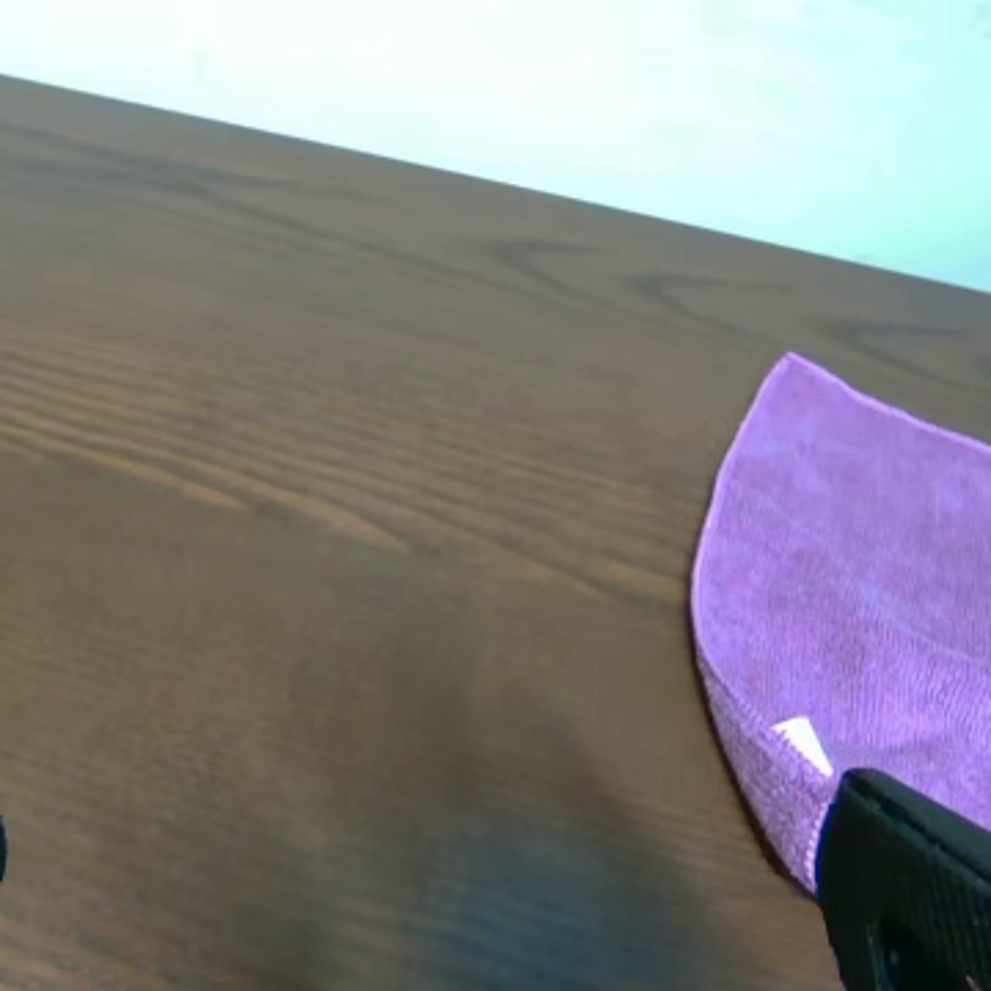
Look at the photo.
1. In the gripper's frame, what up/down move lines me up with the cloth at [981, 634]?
You'd move 12.3 cm down.
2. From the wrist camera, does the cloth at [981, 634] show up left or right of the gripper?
Right.
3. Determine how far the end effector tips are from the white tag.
23.4 cm, roughly.
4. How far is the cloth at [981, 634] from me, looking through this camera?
Approximately 33.7 cm.
